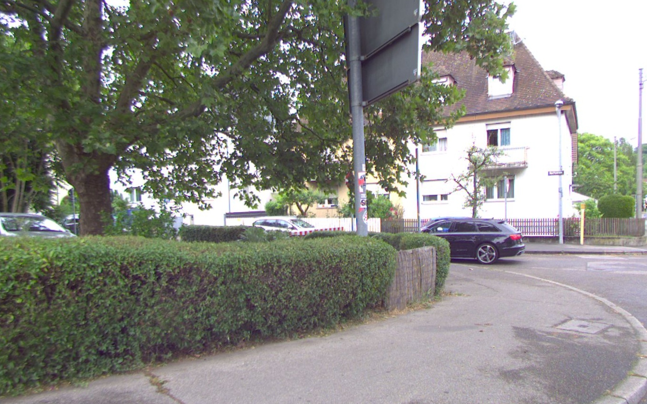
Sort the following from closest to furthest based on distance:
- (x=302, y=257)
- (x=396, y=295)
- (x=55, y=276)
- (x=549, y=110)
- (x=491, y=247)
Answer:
(x=55, y=276), (x=302, y=257), (x=396, y=295), (x=491, y=247), (x=549, y=110)

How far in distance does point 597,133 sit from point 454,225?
66.8 m

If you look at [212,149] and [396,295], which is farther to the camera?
[212,149]

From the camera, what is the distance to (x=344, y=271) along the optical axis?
5478mm

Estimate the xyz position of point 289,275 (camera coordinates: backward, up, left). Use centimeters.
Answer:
(-489, -74, 35)

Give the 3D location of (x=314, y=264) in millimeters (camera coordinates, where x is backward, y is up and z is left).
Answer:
(-5125, -656, 106)

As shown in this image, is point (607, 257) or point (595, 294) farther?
point (607, 257)

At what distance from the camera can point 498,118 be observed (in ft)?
86.3

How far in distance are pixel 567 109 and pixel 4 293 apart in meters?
26.6

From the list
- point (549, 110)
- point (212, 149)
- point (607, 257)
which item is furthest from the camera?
point (549, 110)

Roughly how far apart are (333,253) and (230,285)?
4.30 ft

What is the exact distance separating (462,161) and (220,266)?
2477 cm

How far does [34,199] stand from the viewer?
22.9 meters

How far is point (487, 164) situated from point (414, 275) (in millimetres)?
19934

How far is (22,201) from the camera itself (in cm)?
2298

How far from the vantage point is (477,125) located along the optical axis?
1056 inches

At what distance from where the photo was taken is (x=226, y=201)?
35.9m

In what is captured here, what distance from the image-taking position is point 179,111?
8.84 metres

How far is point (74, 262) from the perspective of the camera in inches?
138

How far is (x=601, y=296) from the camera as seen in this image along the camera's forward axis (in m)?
8.31

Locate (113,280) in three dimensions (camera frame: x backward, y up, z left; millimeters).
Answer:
(-3866, -631, 1743)

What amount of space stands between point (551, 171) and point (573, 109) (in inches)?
257

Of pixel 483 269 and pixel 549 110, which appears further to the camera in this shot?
pixel 549 110
